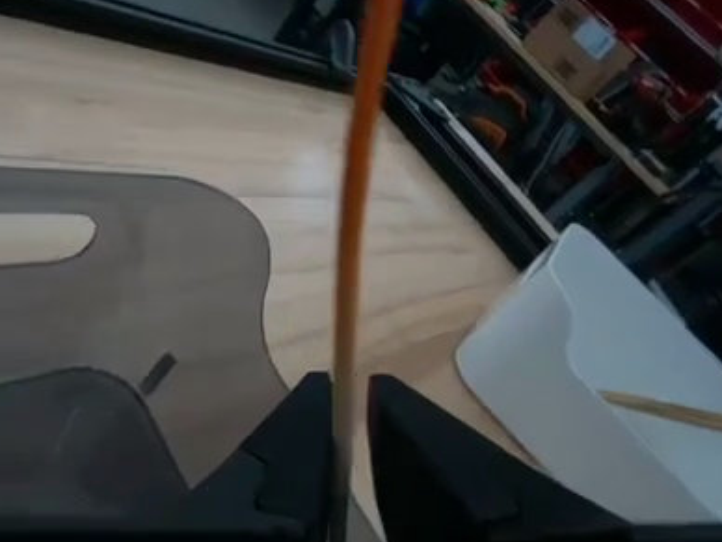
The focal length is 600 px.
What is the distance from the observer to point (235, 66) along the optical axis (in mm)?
446

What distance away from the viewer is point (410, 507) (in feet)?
0.26

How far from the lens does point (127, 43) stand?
37.0cm

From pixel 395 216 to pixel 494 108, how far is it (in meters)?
2.39

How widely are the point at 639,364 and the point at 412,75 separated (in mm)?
2797

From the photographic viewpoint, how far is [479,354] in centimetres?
33.8

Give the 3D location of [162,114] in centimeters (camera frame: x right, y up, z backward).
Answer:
(-11.4, 8.9, -34.0)

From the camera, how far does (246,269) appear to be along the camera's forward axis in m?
0.29

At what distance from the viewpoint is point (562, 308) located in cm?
31.0

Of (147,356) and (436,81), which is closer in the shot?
(147,356)

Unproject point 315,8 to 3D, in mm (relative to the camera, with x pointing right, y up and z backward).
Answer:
(-232, 1291, -3021)

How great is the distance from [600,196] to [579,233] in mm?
2771

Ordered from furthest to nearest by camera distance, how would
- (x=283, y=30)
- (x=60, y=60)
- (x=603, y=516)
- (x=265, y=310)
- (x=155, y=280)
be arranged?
1. (x=283, y=30)
2. (x=60, y=60)
3. (x=265, y=310)
4. (x=155, y=280)
5. (x=603, y=516)

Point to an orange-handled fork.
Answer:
(352, 181)

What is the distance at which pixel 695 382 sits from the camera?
39.6 cm

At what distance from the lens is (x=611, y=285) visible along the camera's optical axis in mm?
401

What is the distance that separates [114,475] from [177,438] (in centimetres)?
2.8

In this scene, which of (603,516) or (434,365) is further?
(434,365)
